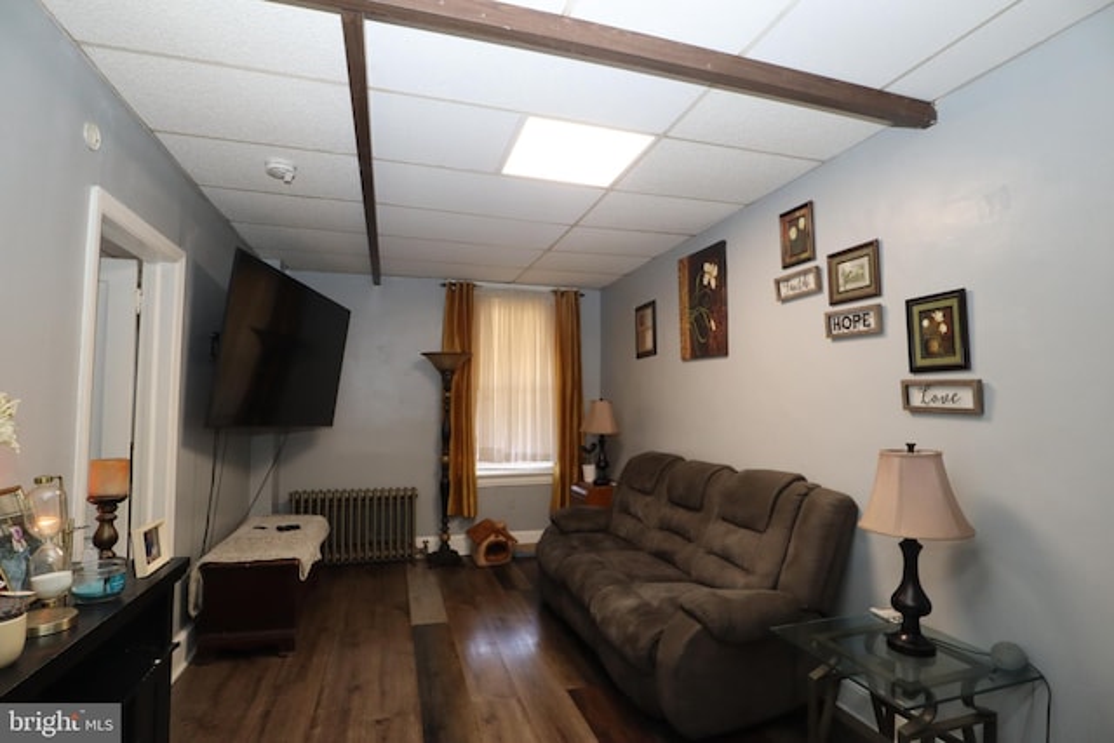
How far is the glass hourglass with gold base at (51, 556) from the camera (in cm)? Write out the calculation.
Edges: (50, 474), (53, 634)
Physical size: about 38.7 cm
Size in the image = sqrt((53 - 50)^2 + (634 - 474)^2) = 160 px
Focal length: about 550 px
Distance = focal length * physical size / size in the image = 550 * 38.7 / 160 = 133.0 cm
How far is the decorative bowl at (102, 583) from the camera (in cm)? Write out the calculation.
Edges: (72, 580), (127, 580)
Physical size: about 14.3 cm
Size in the image = 127 - 72 = 55 px
Distance = focal length * physical size / size in the image = 550 * 14.3 / 55 = 143.0 cm
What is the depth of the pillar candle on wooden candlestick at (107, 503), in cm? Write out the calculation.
Edges: (110, 457), (105, 559)
Physical size: about 30.8 cm
Size in the image = sqrt((110 - 105)^2 + (559 - 457)^2) = 102 px
Distance = focal length * physical size / size in the image = 550 * 30.8 / 102 = 166.1 cm
